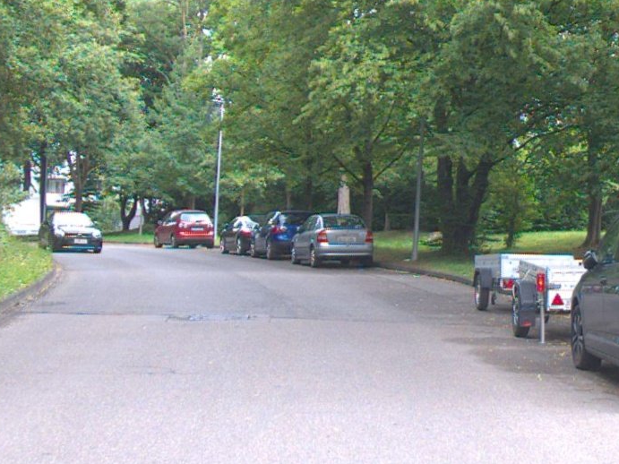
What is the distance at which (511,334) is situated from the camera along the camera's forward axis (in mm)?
17902

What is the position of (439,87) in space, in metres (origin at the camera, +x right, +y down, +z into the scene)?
(3.22, -3.41, 35.61)

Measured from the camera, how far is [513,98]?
119 ft

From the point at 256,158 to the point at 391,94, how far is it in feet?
68.8

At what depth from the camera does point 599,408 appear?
11.1m

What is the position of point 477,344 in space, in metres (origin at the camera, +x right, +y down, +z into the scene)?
(1.92, 1.23, 16.49)

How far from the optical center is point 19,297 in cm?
2248

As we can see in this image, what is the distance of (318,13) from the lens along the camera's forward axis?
43798mm

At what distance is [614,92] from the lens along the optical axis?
36337 millimetres

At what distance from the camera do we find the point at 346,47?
36.1 metres

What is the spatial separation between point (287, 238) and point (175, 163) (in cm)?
2717

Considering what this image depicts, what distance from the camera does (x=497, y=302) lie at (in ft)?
79.9

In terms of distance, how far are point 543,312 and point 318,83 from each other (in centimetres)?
2045

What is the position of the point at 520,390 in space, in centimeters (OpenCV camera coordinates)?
(179, 129, 1217)

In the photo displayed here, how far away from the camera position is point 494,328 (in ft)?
61.6
